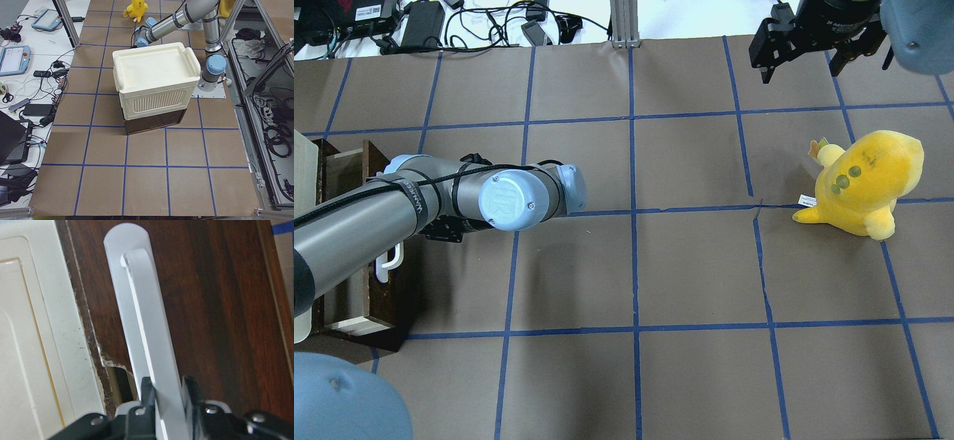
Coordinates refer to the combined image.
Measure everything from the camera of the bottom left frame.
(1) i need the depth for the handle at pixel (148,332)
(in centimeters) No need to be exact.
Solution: The camera is 14 cm from the handle at pixel (148,332).
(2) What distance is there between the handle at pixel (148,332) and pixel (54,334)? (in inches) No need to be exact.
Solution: Best guess: 5 in.
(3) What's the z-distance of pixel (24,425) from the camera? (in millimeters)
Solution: Approximately 235 mm.
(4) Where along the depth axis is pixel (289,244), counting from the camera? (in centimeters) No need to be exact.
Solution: Around 23 cm.
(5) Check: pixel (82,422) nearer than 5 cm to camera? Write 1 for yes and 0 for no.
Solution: 0
